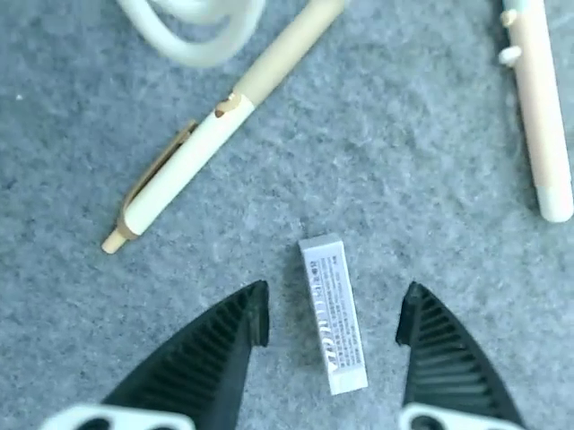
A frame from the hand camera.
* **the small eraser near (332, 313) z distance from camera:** 15.1 cm
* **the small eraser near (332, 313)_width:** 1.5 cm
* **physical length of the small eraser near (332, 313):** 6.1 cm
